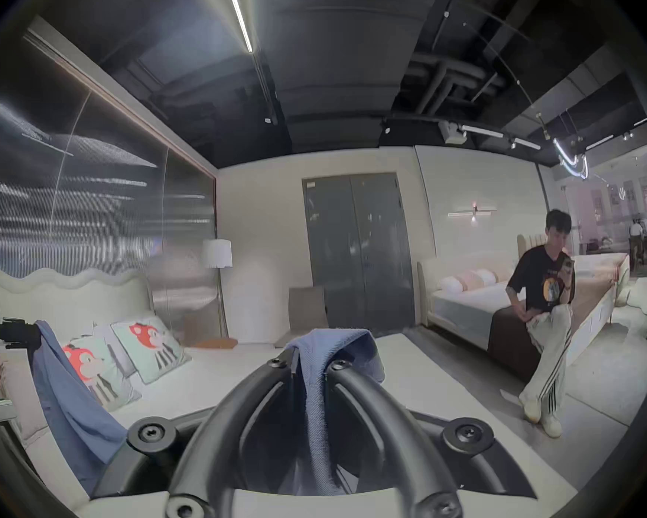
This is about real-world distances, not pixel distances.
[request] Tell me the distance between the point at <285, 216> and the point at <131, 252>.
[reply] 2.05 metres
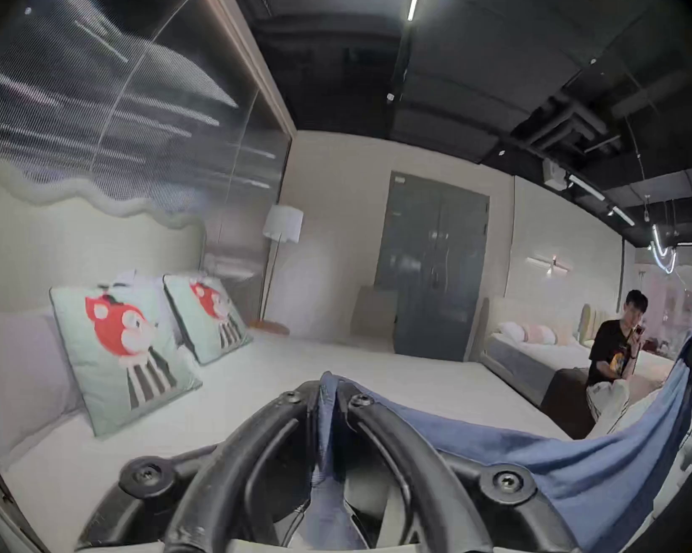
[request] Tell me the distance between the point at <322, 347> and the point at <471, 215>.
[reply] 2.71 metres
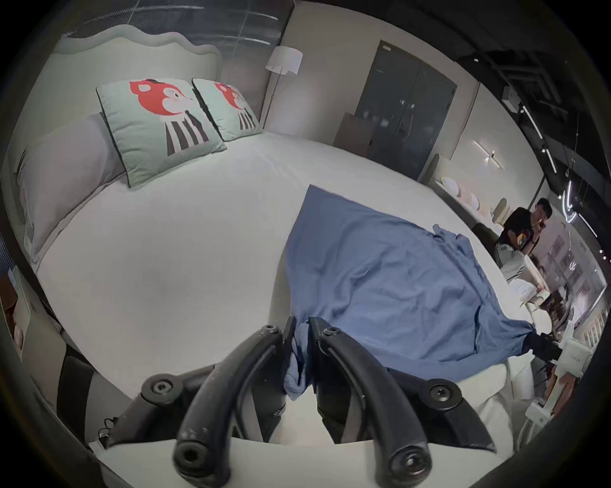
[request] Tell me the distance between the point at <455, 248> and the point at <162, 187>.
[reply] 0.86 metres
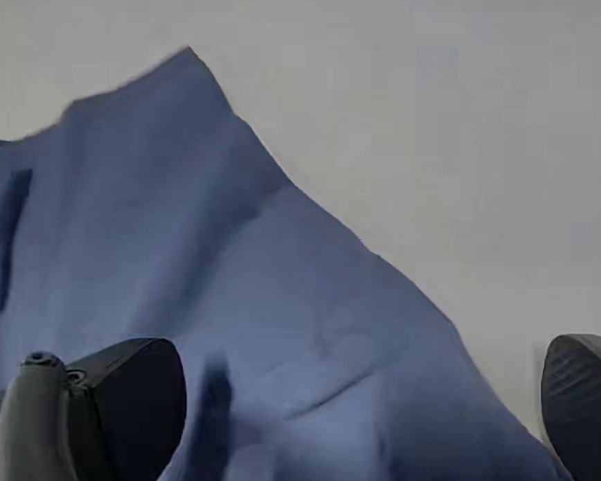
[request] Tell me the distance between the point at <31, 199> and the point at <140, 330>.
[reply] 0.09 metres
